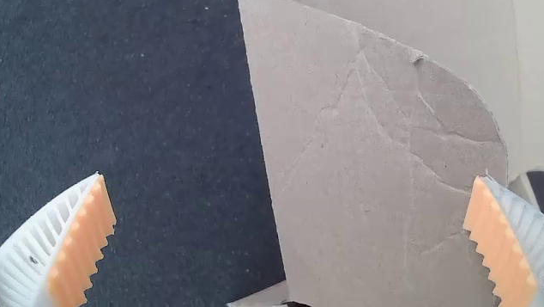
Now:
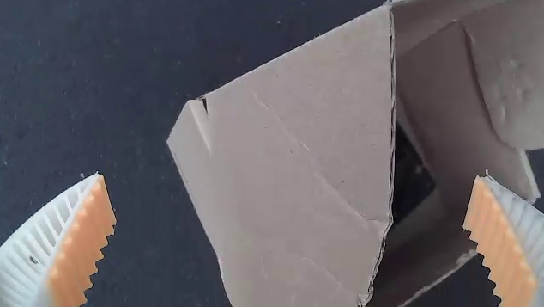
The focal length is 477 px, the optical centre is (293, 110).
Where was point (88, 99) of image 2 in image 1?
[140, 259]
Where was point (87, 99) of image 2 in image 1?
[138, 259]
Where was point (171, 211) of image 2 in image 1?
out of view
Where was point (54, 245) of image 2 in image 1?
on the gripper
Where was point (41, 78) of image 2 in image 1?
hidden
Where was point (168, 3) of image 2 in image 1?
[218, 152]
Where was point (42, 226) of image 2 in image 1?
on the gripper
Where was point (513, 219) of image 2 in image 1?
on the gripper
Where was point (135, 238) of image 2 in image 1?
out of view
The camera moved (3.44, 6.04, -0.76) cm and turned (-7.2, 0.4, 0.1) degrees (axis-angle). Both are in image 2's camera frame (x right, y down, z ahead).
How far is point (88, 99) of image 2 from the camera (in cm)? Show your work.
Match in image 1: (140, 259)
Lens distortion: too large to triangulate
Depth by eye ≈ 26.1 cm
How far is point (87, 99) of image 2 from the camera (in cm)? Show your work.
Match in image 1: (138, 259)
Lens distortion: too large to triangulate
Depth by eye ≈ 26.0 cm
